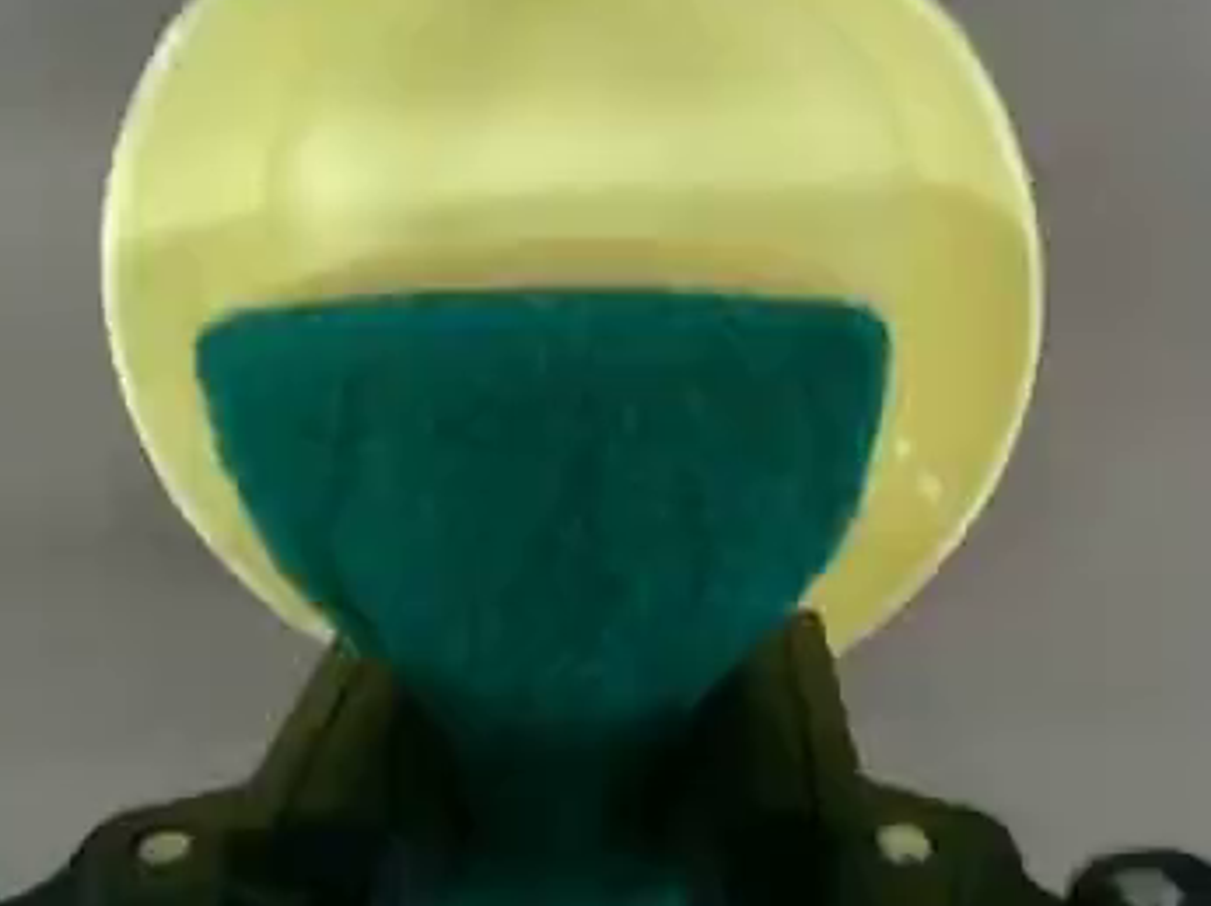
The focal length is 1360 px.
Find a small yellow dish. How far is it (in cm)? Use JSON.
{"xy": [575, 68], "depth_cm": 20.3}
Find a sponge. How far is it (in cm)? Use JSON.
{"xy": [540, 487], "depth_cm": 11.7}
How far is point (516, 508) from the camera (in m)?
0.117
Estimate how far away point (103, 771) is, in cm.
24.9
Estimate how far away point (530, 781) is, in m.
0.120
